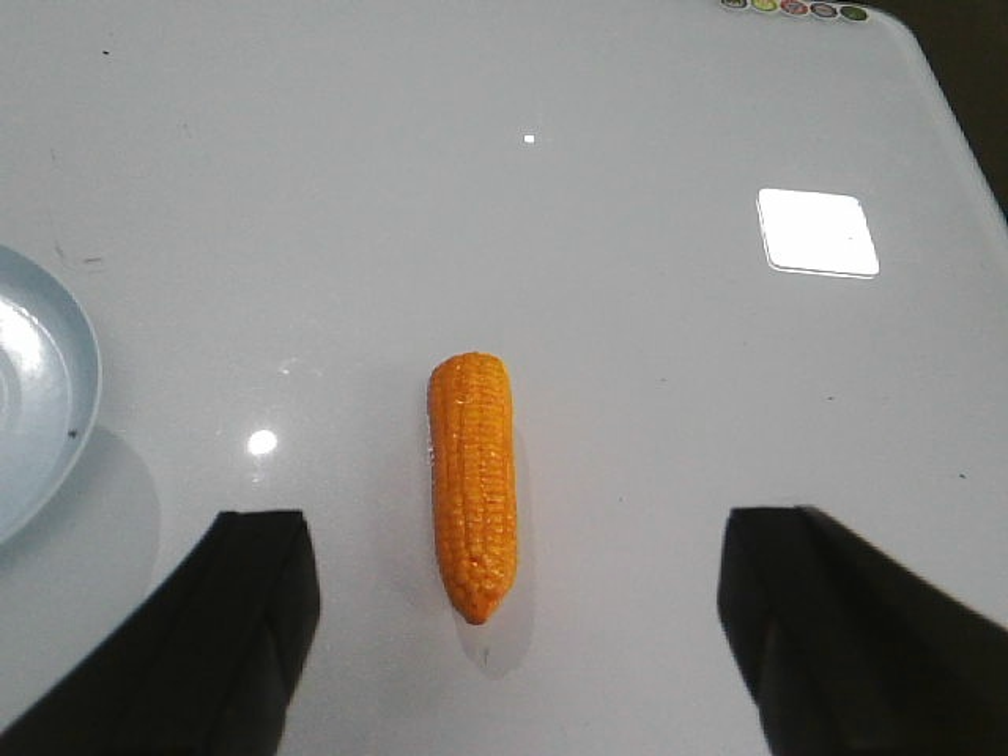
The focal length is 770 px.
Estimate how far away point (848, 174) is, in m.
0.585
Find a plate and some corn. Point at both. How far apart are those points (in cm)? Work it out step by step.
Plate: pixel (51, 363), depth ~ 42.7 cm
Corn: pixel (466, 392), depth ~ 38.5 cm
Offset across the image ~ 22.9 cm
Depth offset = 42.7 - 38.5 = 4.2 cm
Total distance = sqrt(offset across the image**2 + depth offset**2) = sqrt(22.9**2 + 4.2**2) = 23.3 cm
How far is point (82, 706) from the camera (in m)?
0.076
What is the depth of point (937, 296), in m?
0.514
